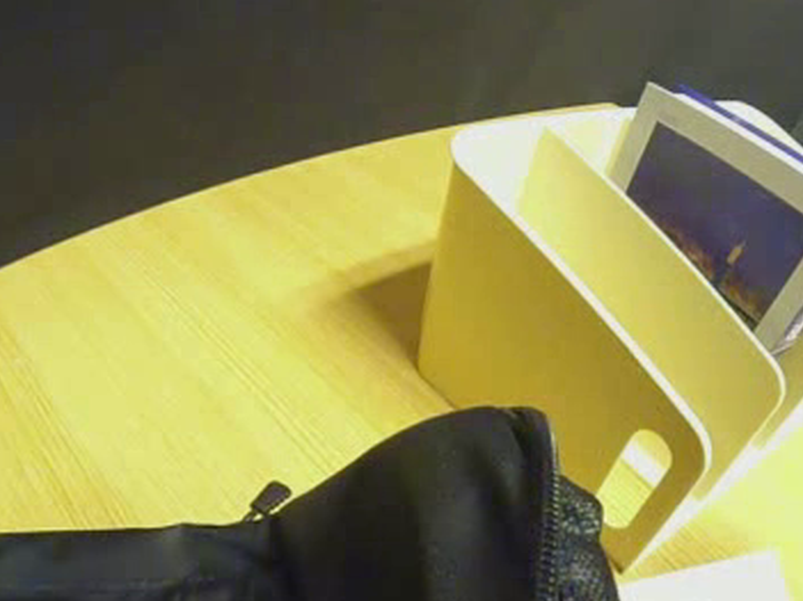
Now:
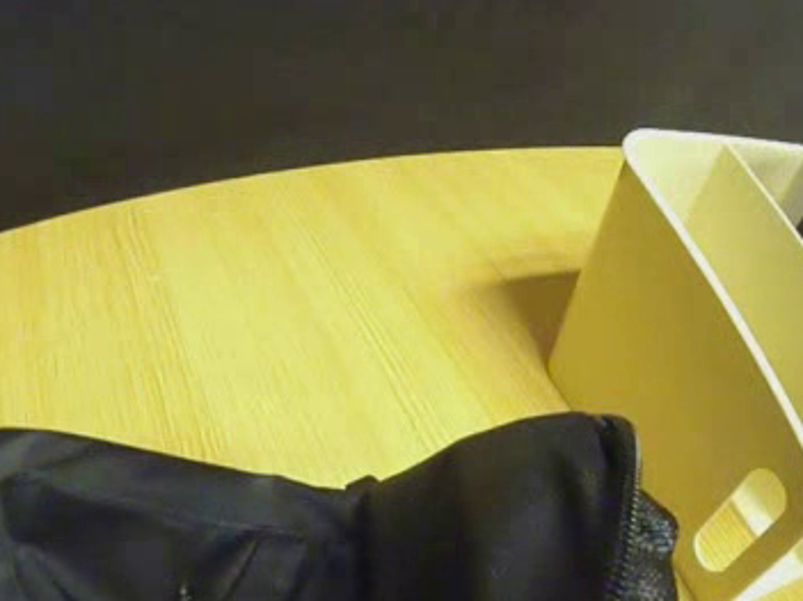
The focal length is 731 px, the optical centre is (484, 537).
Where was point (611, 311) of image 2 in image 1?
[468, 307]
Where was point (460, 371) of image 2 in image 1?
[335, 388]
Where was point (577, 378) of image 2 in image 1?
[448, 373]
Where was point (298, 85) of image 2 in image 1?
[109, 135]
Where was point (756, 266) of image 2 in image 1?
[595, 239]
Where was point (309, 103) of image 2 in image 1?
[124, 151]
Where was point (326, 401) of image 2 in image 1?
[213, 444]
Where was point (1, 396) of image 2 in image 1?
out of view
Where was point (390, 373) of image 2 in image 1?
[268, 404]
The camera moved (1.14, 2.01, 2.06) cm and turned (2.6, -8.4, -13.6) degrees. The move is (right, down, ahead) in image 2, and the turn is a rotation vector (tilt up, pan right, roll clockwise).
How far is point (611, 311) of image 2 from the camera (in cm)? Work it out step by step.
Match in image 1: (468, 307)
Lens distortion: too large to triangulate
Estimated depth ≈ 41.1 cm
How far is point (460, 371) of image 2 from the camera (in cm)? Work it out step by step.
Match in image 1: (335, 388)
Lens distortion: too large to triangulate
Estimated depth ≈ 47.9 cm
